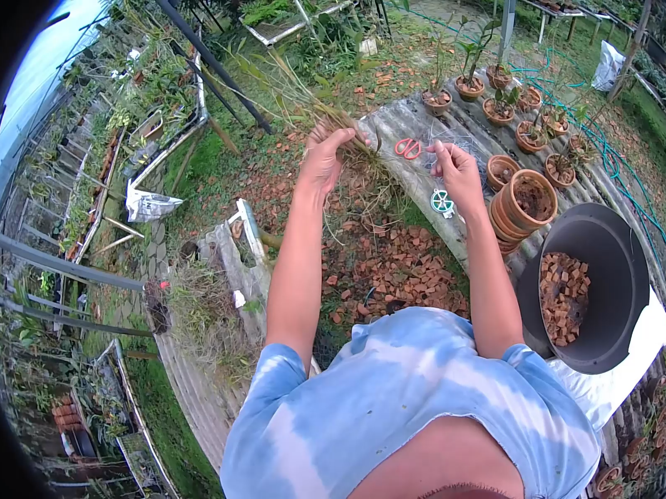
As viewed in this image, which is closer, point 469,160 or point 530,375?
point 530,375

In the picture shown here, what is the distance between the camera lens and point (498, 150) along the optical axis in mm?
864

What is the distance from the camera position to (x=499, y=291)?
0.34 metres

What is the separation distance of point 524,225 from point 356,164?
0.43 m

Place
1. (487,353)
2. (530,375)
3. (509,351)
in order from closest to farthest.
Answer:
(530,375)
(509,351)
(487,353)

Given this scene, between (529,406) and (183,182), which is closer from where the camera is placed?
(529,406)

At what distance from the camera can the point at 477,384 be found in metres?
0.20

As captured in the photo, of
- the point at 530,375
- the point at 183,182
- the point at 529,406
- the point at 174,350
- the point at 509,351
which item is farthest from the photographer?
the point at 183,182

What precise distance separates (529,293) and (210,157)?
258.6 centimetres

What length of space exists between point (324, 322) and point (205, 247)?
2.616ft

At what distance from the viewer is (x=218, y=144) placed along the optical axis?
2248 mm

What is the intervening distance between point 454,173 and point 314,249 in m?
0.26

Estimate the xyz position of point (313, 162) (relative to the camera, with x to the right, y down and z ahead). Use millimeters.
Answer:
(-32, -132, 376)

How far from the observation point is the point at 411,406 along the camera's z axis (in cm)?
18.7

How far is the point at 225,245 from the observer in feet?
3.74

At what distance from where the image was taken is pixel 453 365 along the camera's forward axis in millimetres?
240

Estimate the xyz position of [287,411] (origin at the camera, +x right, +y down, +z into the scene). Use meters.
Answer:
(-0.052, 0.168, 0.227)

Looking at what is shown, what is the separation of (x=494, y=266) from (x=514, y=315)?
0.09 m

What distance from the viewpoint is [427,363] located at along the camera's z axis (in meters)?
0.25

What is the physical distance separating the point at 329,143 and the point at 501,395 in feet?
1.28

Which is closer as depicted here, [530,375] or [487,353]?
[530,375]

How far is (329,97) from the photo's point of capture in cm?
190.2

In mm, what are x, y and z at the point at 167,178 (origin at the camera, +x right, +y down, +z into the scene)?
(-1781, -745, 2229)
